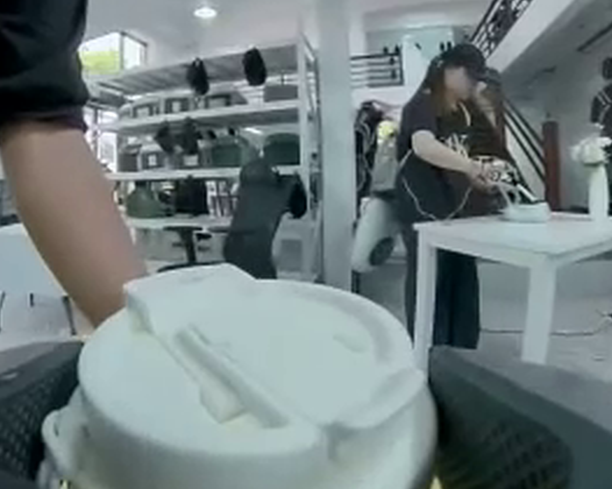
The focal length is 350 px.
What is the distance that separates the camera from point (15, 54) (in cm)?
22.1

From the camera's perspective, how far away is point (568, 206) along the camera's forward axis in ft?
14.643

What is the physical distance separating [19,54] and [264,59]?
8.260ft

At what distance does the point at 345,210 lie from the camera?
111.16 inches

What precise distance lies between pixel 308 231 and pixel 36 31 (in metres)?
2.279

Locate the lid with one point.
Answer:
[247,392]

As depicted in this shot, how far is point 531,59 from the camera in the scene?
431.6 centimetres

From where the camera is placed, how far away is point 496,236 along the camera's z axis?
119.9 centimetres

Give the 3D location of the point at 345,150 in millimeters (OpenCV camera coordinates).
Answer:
(324, -737, 2739)

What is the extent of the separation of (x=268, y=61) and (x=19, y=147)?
2610mm

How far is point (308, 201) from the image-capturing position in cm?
226.7

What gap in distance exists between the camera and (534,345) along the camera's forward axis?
3.547ft

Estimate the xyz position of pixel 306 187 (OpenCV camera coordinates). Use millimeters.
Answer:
(3, -364, 2260)

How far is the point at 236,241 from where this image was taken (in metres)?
2.052
